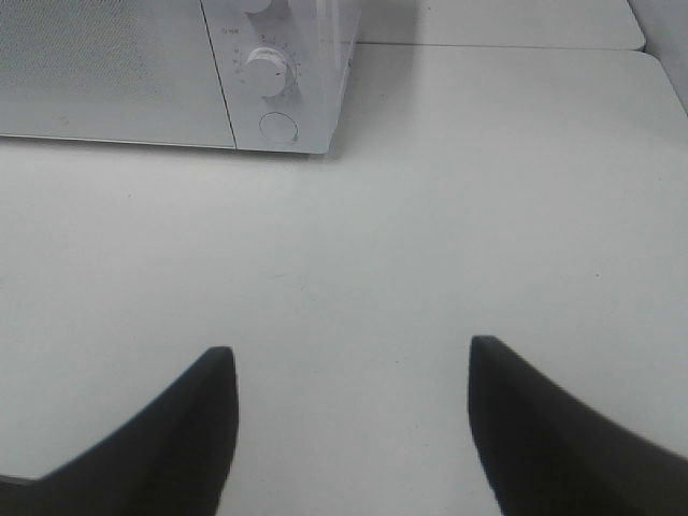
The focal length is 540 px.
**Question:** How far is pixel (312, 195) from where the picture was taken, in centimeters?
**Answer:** 51.1 cm.

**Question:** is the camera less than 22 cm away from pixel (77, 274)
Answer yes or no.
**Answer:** No.

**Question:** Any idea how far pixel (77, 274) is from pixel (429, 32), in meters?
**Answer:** 0.509 m.

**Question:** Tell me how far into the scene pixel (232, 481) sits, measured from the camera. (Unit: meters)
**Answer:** 0.348 m.

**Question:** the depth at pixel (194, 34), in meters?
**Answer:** 0.438 m.

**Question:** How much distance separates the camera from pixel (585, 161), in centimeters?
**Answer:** 53.4 cm.

